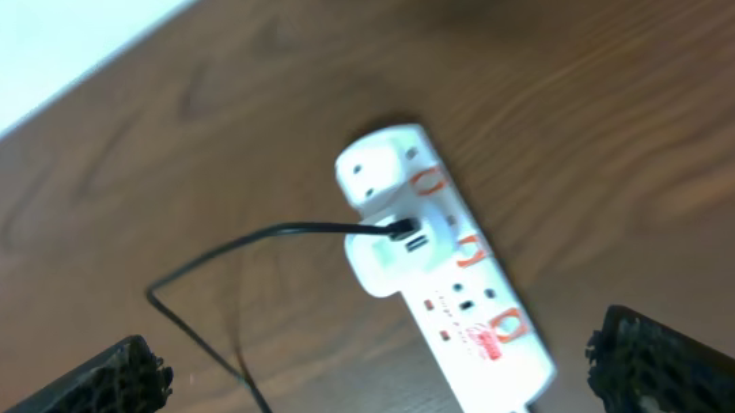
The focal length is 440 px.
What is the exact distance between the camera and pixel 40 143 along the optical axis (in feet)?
1.41

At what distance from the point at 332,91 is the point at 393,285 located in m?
0.17

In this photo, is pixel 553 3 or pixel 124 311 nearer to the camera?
pixel 553 3

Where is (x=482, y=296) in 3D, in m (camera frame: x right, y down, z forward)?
(0.077, 0.060, 0.297)

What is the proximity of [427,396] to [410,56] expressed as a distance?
0.26m

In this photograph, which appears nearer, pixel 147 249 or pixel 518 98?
pixel 518 98

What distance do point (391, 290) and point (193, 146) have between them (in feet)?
0.74

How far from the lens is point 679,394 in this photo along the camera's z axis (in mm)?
69

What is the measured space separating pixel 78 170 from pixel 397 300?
1.084 feet

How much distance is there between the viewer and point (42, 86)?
0.42 meters

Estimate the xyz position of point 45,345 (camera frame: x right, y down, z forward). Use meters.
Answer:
(-0.305, 0.132, 0.412)

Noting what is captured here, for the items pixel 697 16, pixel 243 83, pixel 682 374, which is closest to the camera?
pixel 682 374

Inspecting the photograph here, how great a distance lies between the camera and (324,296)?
0.35 m

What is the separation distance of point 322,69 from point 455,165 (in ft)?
0.45

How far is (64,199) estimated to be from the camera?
418mm

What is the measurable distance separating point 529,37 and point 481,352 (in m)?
0.23

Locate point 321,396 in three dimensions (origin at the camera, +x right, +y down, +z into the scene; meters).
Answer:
(-0.036, 0.147, 0.343)

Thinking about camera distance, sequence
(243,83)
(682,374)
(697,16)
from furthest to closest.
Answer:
1. (243,83)
2. (697,16)
3. (682,374)

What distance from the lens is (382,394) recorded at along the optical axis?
332mm

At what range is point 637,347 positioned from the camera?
0.08m

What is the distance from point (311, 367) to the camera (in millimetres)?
347

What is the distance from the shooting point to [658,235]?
0.970 ft

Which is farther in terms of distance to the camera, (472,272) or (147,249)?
(147,249)
